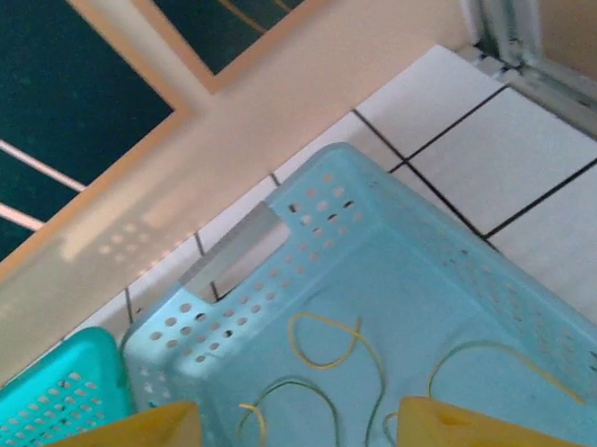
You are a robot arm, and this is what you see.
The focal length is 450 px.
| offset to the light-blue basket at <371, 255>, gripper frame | Right: 2 inches, then down: 3 inches, then forward: 9 inches |
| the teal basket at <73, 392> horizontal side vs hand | Left |
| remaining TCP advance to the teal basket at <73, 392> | 7 inches |
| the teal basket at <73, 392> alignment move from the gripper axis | Left: 6 inches, then down: 6 inches |
